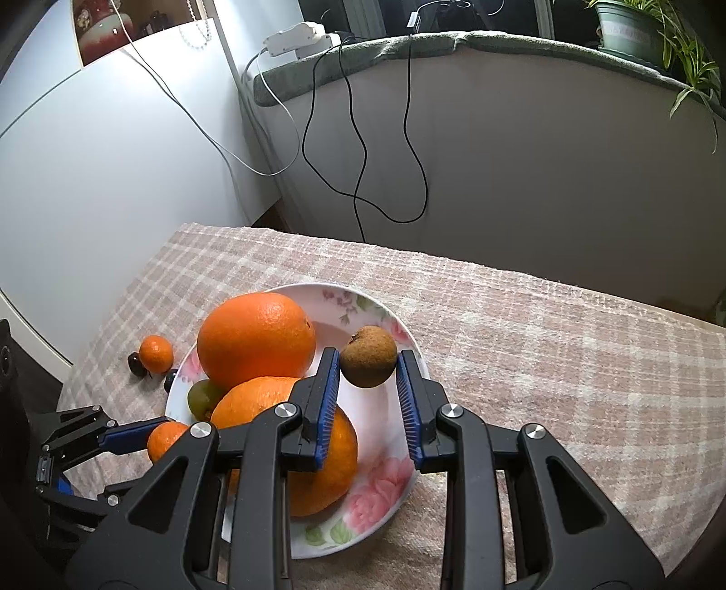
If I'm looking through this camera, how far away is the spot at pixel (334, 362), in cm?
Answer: ~10.8 centimeters
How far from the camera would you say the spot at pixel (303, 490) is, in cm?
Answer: ~9.0 centimeters
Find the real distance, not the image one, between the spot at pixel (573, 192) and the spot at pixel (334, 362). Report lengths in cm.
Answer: ~46.5 centimeters
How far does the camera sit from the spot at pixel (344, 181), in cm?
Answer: ~53.3 centimeters
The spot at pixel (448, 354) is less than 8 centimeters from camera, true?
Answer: no
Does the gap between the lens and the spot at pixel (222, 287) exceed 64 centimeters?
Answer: no
